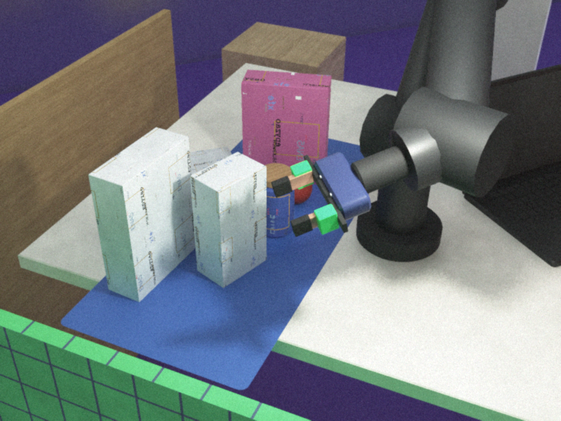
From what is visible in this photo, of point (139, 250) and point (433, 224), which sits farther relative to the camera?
point (433, 224)

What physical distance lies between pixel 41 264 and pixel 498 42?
1578mm

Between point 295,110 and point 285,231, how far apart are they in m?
0.224

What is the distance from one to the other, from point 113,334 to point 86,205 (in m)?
0.342

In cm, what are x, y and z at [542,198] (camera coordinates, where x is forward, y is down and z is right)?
(129.2, -2.2, 48.0)

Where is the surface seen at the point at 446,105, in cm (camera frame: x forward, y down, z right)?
(87.1, -12.9, 20.5)

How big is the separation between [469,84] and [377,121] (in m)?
0.207

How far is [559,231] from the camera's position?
3.975 feet

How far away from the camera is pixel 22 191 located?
146.9 centimetres

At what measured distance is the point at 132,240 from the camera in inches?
39.78

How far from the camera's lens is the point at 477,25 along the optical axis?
36.75 inches

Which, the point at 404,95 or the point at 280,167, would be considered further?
the point at 280,167

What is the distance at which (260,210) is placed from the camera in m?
1.090

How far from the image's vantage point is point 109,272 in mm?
1072

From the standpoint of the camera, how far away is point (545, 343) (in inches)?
39.83

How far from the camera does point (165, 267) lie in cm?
111.3

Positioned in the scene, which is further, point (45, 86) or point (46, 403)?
point (45, 86)
